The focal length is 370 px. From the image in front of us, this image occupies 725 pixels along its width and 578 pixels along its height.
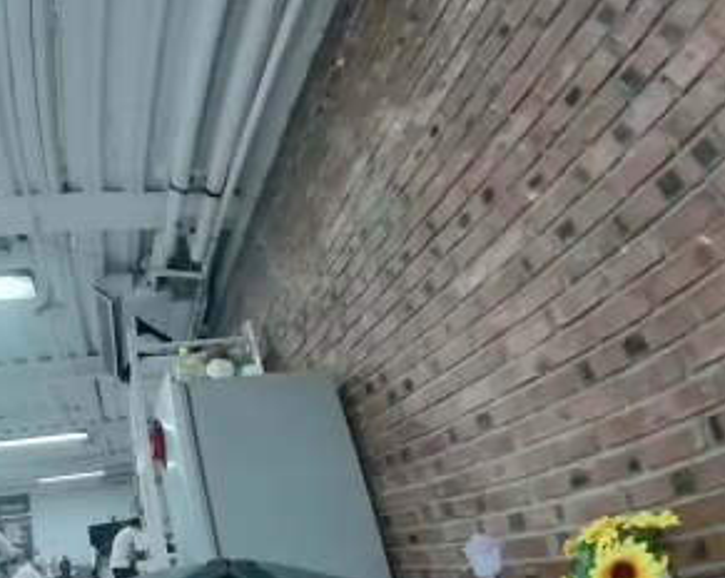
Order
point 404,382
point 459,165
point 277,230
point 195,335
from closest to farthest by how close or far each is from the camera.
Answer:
point 459,165 < point 404,382 < point 277,230 < point 195,335

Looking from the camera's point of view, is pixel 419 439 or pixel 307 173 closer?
pixel 419 439

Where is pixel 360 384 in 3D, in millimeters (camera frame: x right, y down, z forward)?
(0, 314, 1251)

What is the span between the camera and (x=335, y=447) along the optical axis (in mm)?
1106

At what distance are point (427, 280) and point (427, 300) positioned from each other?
0.051m

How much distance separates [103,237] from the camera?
6.847ft

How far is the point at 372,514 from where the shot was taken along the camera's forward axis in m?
1.039

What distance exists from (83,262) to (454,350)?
7.993ft

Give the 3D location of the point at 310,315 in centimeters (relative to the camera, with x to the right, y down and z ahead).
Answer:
(-20.5, 10.1, 152.1)

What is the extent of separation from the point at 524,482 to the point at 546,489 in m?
0.054

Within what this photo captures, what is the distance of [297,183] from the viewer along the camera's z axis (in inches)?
62.40

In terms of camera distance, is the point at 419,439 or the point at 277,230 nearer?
the point at 419,439

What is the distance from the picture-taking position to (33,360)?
267.9 centimetres

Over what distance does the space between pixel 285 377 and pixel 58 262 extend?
2.041 metres

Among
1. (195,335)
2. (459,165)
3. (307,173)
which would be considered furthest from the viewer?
(195,335)

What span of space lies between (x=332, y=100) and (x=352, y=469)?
1260 mm

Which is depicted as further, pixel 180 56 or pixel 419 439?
pixel 180 56

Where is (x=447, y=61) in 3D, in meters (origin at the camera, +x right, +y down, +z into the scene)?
(0.236, -0.570, 0.959)

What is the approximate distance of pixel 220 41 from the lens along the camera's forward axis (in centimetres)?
150.3

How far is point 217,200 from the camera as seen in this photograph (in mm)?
1758

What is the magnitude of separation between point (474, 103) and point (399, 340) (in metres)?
0.632

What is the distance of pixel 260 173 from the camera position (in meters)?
1.878

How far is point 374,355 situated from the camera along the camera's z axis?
1.200m
